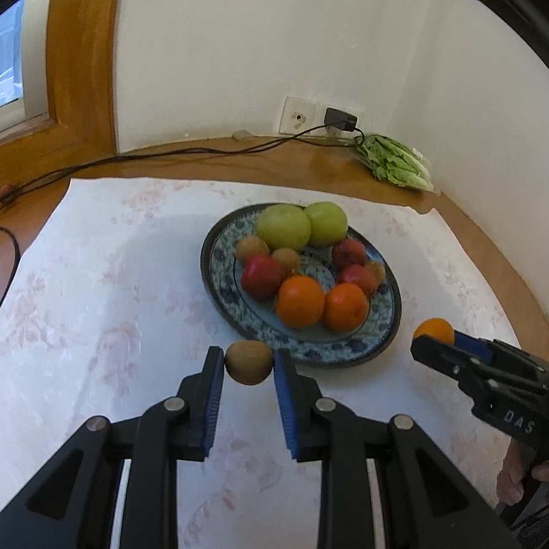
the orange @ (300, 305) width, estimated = 3.2 cm.
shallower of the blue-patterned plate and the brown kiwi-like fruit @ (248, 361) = The brown kiwi-like fruit.
